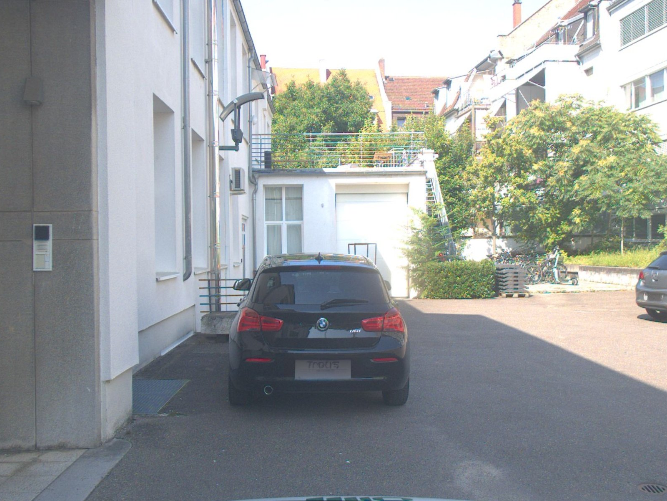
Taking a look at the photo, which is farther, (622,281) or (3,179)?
(622,281)

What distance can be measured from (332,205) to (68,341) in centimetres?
1724

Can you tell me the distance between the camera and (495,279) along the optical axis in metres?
20.5

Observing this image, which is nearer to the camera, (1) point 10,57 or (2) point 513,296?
(1) point 10,57

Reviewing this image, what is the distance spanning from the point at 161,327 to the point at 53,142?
4683mm

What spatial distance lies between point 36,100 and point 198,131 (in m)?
7.49

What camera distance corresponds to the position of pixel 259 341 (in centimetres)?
594

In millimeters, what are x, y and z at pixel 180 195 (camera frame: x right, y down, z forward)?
(-2413, -833, 10578)

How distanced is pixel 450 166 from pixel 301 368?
95.8ft

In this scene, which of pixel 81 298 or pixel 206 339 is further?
pixel 206 339

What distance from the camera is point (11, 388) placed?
492 cm

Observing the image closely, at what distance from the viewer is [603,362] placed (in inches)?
354

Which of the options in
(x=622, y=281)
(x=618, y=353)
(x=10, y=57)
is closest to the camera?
(x=10, y=57)

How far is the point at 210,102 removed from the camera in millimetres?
13476

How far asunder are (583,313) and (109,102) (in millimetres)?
13027

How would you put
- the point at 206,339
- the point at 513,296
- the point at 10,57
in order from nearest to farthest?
the point at 10,57 → the point at 206,339 → the point at 513,296

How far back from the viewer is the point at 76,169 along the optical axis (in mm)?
4996

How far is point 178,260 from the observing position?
10402 mm

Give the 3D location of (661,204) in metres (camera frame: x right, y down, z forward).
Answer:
(14.66, -1.96, 30.27)

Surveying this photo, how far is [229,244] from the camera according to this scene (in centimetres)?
1597

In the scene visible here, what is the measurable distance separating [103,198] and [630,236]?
94.6 ft

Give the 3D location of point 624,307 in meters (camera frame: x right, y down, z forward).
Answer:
(7.16, 1.35, 16.67)

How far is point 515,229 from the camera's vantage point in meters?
31.1
